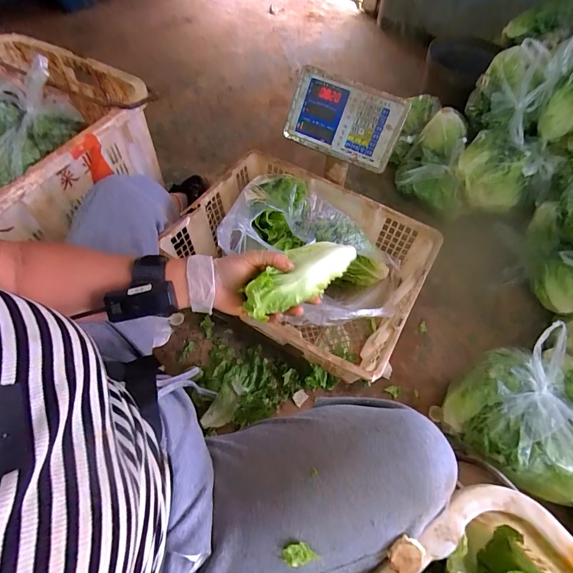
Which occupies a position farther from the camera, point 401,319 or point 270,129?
point 270,129

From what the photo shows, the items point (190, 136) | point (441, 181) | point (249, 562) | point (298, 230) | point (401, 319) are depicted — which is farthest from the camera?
point (190, 136)

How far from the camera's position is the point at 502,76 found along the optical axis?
88.9 cm

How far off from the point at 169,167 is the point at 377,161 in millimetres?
671

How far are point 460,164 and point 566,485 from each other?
30.90 inches

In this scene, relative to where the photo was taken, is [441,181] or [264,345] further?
[441,181]

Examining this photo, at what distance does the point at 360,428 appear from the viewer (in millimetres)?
363

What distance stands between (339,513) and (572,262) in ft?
2.628

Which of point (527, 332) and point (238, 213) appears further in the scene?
point (527, 332)

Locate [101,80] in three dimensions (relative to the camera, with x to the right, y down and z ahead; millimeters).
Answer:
(-419, -468, 772)

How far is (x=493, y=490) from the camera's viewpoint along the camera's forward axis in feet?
1.174

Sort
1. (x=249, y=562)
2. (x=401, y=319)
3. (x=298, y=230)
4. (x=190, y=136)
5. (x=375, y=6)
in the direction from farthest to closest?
(x=375, y=6)
(x=190, y=136)
(x=298, y=230)
(x=401, y=319)
(x=249, y=562)

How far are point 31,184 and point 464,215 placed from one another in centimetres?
103.0

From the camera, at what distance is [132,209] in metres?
0.544

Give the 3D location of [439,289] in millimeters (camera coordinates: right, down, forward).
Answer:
(420, 9, 918)

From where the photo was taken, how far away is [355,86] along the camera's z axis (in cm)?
68.0

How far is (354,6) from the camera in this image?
1.641m

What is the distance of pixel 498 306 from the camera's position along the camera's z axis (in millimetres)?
862

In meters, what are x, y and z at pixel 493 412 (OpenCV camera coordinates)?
(0.396, 0.239, 0.640)

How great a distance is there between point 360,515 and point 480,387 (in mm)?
456

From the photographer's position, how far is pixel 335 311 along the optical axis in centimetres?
57.4

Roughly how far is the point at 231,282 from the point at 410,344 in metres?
0.575

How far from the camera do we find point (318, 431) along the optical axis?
1.225ft
